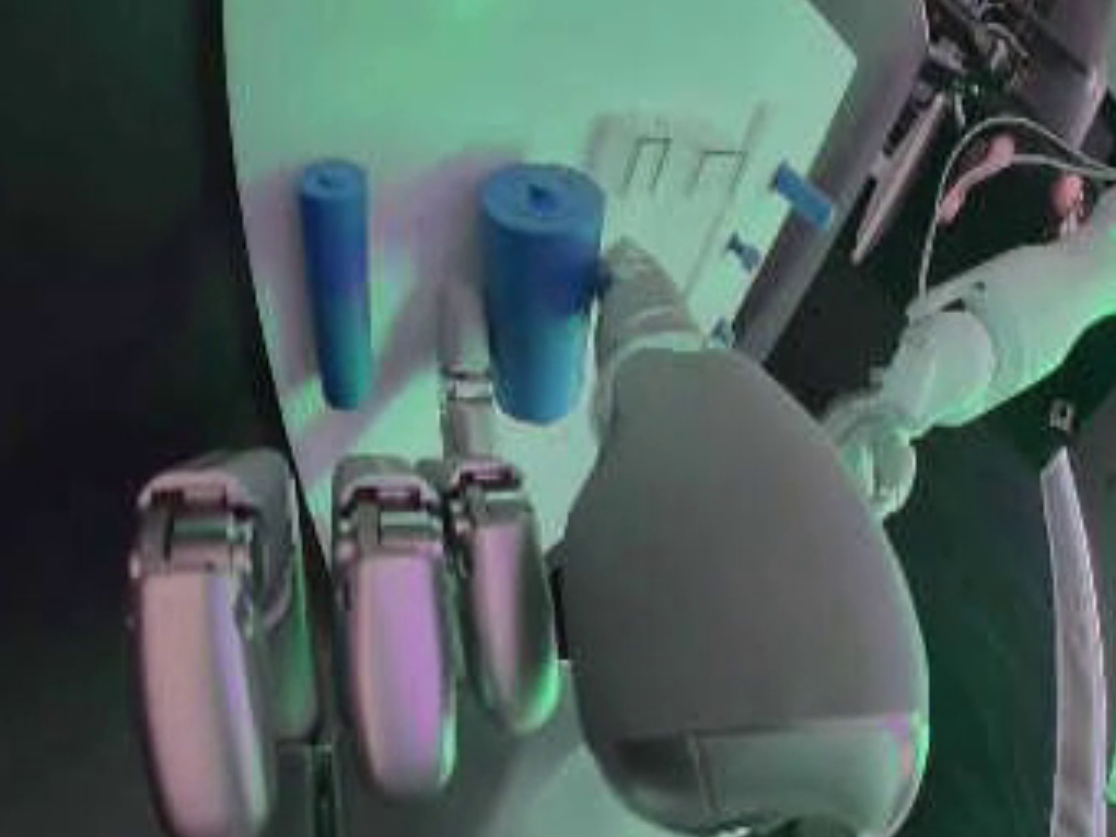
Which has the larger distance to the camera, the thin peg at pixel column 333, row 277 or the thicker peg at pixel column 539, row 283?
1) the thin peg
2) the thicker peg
2
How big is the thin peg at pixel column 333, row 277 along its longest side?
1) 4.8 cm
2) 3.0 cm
1
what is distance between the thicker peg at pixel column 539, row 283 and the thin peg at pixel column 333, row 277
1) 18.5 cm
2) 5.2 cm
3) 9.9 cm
2
